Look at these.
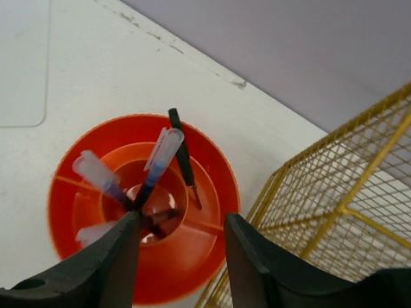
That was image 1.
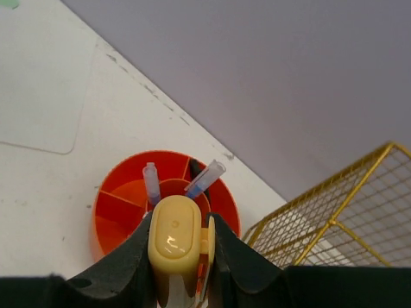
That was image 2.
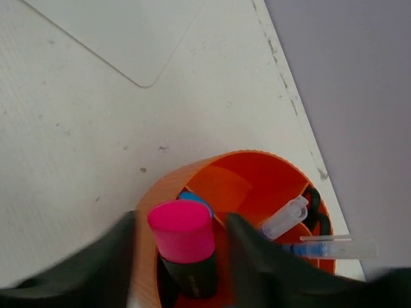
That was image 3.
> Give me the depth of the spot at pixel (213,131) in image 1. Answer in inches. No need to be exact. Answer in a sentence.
I'd estimate 15 in.
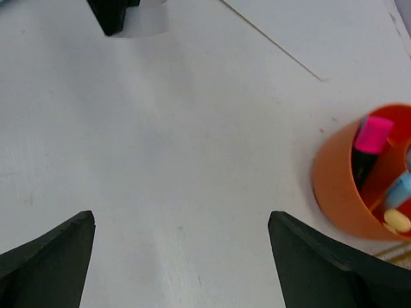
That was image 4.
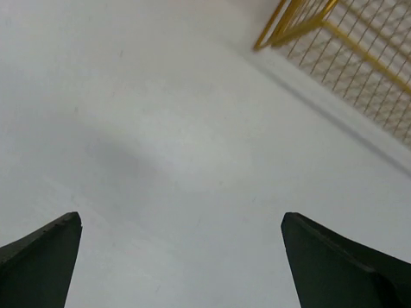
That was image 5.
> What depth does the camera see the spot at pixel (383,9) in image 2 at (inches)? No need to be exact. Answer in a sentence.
That's 12 in.
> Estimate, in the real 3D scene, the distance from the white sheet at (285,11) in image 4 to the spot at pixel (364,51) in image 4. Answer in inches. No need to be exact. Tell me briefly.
Best guess: 5 in.
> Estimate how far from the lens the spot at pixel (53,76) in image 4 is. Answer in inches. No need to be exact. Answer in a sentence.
That's 16 in.
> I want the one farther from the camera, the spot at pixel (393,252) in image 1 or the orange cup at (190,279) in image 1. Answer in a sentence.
The spot at pixel (393,252) in image 1 is more distant.
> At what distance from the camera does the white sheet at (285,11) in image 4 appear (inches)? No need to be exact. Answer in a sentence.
Its depth is about 20 in.
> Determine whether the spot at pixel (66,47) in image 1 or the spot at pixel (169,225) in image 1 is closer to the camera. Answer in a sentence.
That's the spot at pixel (169,225) in image 1.
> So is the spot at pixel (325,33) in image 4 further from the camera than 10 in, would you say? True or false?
True.
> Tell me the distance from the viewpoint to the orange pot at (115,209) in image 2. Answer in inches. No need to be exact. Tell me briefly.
Roughly 13 in.
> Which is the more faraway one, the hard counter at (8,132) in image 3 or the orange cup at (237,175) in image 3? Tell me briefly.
Probably the orange cup.
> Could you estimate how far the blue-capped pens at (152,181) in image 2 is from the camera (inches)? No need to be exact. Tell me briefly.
Somewhere near 11 in.
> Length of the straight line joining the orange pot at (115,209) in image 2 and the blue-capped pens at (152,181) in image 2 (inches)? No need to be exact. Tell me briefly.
Somewhere around 3 in.
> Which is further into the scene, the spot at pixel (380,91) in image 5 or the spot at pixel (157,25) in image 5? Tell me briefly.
The spot at pixel (380,91) in image 5, by depth.
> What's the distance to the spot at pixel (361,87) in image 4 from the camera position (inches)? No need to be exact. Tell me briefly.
About 20 in.
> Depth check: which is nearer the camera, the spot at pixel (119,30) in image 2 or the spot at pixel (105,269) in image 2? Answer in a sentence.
Pretty sure it's the spot at pixel (105,269) in image 2.
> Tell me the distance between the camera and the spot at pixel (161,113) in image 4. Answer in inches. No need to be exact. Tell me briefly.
Close to 16 in.
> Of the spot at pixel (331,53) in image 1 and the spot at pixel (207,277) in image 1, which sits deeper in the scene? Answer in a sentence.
It's the spot at pixel (331,53) in image 1.
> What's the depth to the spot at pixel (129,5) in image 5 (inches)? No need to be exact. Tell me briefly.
Roughly 12 in.
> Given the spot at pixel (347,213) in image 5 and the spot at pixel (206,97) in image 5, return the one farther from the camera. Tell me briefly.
Probably the spot at pixel (347,213) in image 5.
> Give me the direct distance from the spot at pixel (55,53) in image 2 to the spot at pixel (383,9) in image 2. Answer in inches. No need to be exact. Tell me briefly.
Just about 16 in.
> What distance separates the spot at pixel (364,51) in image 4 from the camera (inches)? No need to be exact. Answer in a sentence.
Its depth is about 20 in.
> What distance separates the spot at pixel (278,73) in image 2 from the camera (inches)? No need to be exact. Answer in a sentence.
The depth is 15 in.
